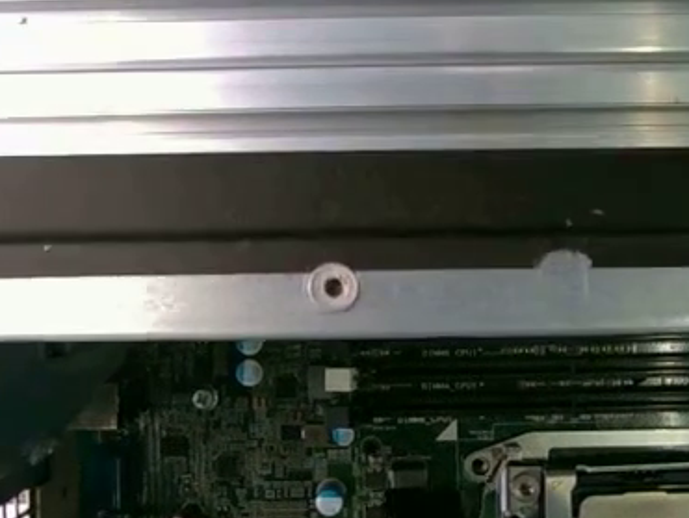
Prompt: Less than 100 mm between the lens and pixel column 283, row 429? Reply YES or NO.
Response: NO.

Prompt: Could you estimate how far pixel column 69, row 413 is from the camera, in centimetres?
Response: That's 16.2 cm.

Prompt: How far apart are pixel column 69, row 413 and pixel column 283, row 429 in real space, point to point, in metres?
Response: Around 0.075 m, point to point.

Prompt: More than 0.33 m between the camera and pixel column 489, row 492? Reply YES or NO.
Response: NO.

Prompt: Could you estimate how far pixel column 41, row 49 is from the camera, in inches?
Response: Maybe 10.0 in.

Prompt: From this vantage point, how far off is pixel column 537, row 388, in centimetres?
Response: Estimated at 21.9 cm.

